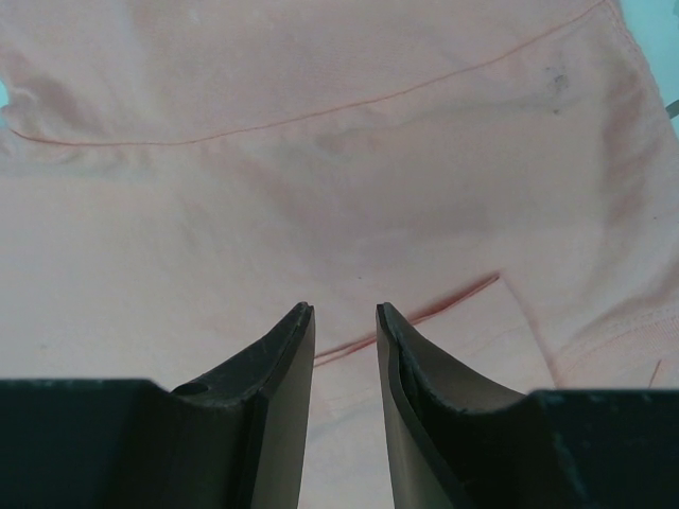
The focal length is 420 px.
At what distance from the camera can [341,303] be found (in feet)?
0.644

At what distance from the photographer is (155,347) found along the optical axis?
0.220m

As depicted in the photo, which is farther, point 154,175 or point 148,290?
point 148,290

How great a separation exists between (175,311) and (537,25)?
0.639 feet

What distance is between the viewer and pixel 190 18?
0.147 meters

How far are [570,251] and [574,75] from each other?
6.9 centimetres

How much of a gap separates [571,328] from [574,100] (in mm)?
101

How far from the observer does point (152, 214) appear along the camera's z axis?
0.184 metres

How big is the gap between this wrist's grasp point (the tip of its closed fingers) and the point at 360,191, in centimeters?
5.1

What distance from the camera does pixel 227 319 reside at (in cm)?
20.7

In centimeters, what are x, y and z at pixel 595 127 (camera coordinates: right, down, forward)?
(9.0, -4.9, 15.0)

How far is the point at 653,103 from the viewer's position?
14.5 cm

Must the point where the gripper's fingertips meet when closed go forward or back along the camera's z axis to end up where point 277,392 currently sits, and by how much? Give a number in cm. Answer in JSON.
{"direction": "back", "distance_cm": 7.5}

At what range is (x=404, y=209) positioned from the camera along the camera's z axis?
17.2 centimetres

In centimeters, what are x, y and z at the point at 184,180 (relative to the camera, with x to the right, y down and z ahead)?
(-6.9, -3.4, 17.5)

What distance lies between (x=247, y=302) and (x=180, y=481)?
16.2cm

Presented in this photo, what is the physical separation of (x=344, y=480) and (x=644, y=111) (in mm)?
243

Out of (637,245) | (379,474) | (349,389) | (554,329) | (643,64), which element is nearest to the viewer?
(643,64)

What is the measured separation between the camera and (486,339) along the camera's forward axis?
19.7 centimetres

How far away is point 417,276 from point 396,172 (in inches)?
1.90

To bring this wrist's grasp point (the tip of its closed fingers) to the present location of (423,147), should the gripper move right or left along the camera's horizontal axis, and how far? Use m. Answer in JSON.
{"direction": "right", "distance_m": 0.031}

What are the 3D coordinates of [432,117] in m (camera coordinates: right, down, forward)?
(0.031, -0.054, 0.155)

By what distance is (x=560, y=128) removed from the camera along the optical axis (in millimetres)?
152

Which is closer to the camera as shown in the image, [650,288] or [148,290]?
[650,288]

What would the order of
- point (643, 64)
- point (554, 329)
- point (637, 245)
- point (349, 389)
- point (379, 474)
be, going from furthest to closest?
point (379, 474), point (349, 389), point (554, 329), point (637, 245), point (643, 64)

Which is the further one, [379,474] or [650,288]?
[379,474]

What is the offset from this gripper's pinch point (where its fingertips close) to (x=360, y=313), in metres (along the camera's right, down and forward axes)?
(0.007, 0.007, 0.049)
